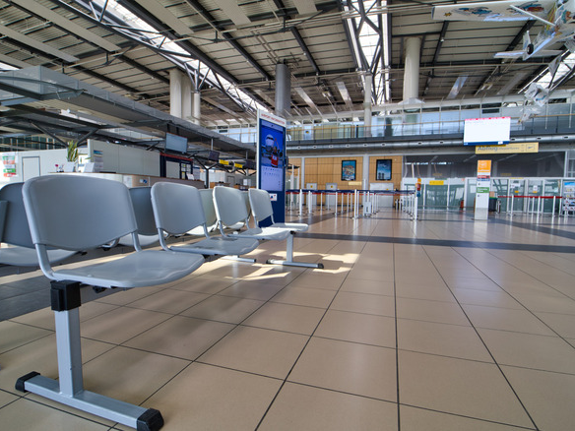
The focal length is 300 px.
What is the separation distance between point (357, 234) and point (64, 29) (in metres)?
10.7

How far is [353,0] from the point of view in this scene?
26.8ft

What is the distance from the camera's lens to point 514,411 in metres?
1.04

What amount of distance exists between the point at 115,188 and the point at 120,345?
0.79m

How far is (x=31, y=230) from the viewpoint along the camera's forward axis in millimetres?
1138

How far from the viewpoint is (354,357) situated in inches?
55.0

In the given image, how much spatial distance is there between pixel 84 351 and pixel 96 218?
2.08ft

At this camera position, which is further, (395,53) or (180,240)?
(395,53)

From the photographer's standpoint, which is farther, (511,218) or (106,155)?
(511,218)

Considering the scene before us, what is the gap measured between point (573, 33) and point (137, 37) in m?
11.4

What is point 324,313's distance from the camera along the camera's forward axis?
1.94 metres

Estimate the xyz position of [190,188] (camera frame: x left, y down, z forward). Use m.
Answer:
(0.72, -0.20, 2.27)

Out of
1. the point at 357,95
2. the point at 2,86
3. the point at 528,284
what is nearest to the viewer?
the point at 528,284

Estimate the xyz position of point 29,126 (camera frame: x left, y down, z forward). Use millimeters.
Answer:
(5917, -2040, 6971)

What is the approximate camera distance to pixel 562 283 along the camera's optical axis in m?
2.63

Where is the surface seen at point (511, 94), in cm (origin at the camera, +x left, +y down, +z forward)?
(-1212, -651, 1615)

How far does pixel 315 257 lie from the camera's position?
147 inches

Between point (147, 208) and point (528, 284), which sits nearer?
point (147, 208)

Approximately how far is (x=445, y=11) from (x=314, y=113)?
1405 cm

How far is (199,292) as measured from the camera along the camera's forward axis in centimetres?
237

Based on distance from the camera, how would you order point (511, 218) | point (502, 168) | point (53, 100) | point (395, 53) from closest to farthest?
point (53, 100) → point (511, 218) → point (395, 53) → point (502, 168)

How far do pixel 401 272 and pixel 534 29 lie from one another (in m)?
12.2

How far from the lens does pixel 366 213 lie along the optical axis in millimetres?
11367
